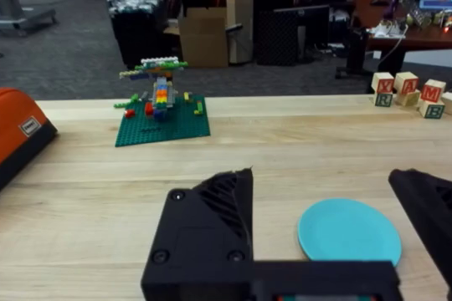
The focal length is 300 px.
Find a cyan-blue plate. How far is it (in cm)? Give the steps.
Location: (347, 232)
Edges: (298, 227), (398, 234)
Size in the image = √((398 − 298)² + (234 − 227)²) = 100 px
Real size ≈ 11.6 cm
Distance = focal length × real size / size in the image = 300 × 11.6 / 100 = 34.8 cm
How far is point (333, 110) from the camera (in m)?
0.611
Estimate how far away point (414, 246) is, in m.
0.349
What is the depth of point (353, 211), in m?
0.386
